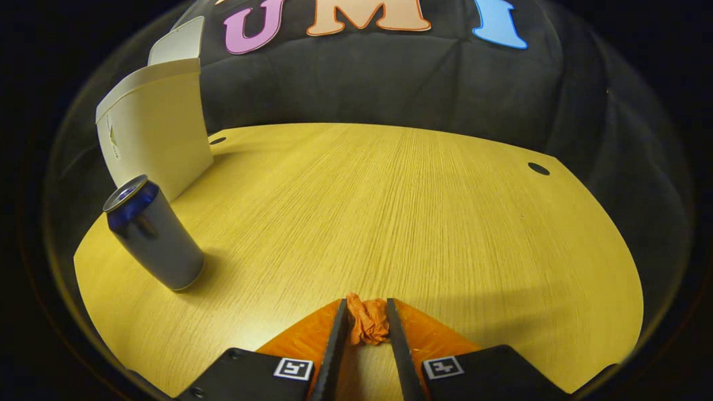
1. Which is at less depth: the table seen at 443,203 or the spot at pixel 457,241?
the spot at pixel 457,241
